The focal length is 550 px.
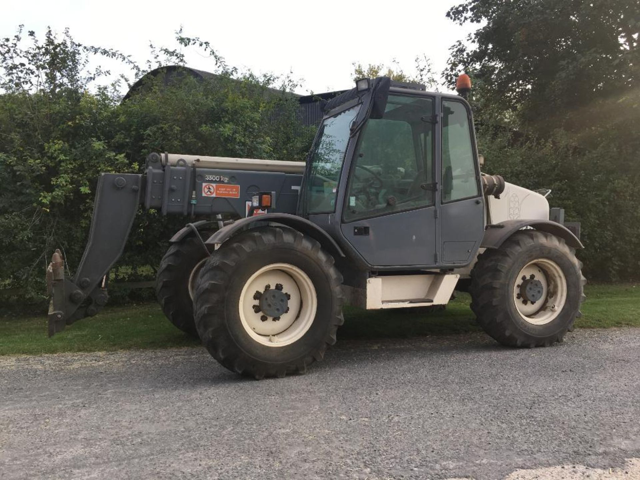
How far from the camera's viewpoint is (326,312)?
501cm

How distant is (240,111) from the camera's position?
31.9ft

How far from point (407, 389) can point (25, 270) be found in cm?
680

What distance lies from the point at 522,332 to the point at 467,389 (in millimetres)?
1770

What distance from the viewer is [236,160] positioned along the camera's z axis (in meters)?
6.35

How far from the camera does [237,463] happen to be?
301 cm

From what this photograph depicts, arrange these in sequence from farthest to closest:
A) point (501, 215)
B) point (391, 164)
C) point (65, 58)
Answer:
1. point (65, 58)
2. point (501, 215)
3. point (391, 164)

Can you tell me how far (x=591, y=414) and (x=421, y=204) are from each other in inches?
100.0

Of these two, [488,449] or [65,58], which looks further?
[65,58]

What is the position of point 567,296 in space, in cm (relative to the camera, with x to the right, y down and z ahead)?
(276, 63, 616)

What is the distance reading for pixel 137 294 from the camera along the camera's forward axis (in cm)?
995

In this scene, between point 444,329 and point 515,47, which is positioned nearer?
point 444,329

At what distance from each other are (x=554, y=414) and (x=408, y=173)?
2707 mm

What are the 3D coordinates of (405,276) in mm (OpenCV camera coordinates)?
(885, 373, 5715)

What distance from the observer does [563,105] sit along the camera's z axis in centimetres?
1398

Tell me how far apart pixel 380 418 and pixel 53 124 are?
7.72 metres

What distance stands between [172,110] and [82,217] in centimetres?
234

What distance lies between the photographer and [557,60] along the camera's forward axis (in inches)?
552

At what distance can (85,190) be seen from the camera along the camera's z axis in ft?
27.6

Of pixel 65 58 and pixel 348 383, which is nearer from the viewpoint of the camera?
pixel 348 383

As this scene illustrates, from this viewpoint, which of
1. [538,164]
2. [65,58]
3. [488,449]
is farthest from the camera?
[538,164]

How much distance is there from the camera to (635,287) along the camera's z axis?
12.4 m

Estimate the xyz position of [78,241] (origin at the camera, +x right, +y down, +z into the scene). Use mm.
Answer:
(-3883, 24, 8922)
